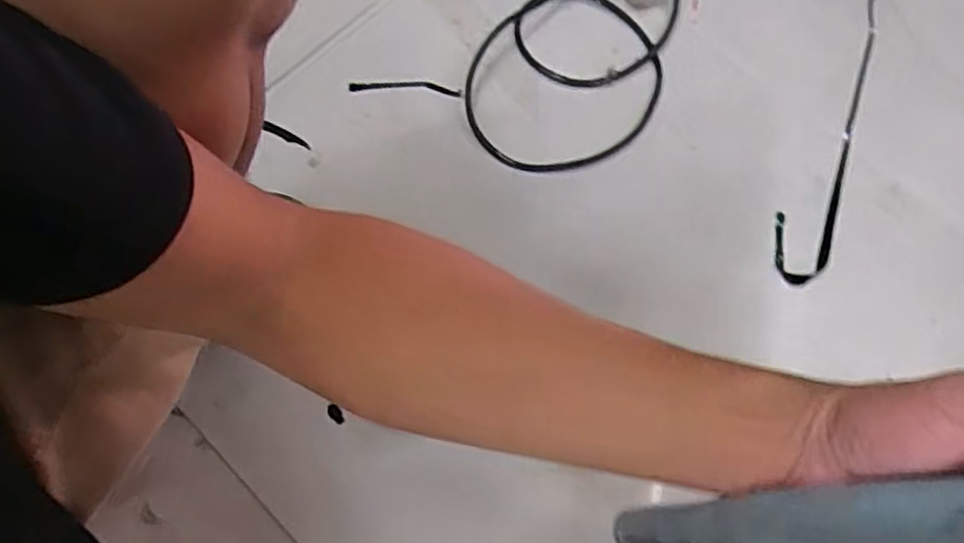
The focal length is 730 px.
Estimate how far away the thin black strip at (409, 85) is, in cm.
71.5
